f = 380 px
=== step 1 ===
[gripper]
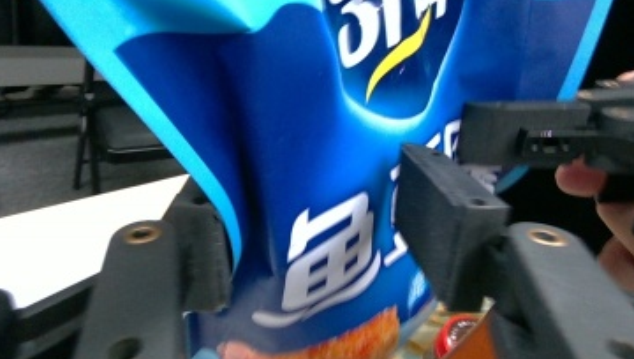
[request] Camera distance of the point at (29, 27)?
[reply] 56 in
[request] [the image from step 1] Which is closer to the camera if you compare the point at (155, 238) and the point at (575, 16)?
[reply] The point at (155, 238)
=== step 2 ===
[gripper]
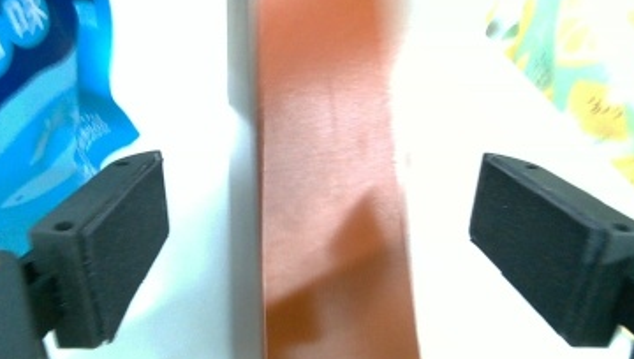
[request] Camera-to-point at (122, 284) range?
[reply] 3 in
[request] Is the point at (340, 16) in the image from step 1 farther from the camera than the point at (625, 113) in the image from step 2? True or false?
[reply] False
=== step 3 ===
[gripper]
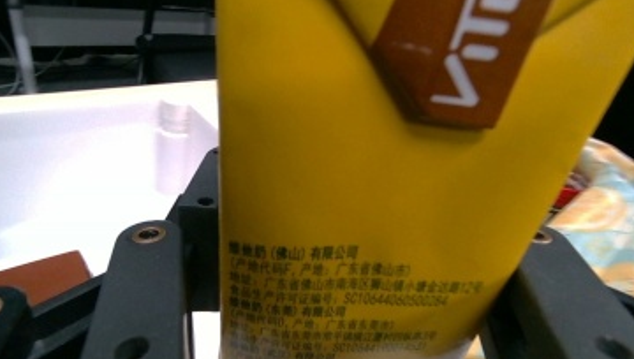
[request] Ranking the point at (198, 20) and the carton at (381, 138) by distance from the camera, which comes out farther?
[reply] The point at (198, 20)
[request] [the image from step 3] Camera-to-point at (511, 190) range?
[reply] 2 in
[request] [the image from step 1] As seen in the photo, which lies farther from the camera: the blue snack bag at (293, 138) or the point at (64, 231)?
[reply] The point at (64, 231)
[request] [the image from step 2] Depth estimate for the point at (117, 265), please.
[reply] 3 in
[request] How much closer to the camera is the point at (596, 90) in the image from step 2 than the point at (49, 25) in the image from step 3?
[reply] 46 in
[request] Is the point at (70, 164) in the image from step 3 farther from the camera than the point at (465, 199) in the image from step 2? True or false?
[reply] True
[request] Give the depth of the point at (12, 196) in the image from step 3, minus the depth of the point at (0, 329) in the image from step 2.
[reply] 7 in
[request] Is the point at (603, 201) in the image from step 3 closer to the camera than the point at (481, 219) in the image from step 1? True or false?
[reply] False
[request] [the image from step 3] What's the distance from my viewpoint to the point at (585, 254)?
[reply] 8 in
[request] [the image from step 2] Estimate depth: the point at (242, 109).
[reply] 8 in
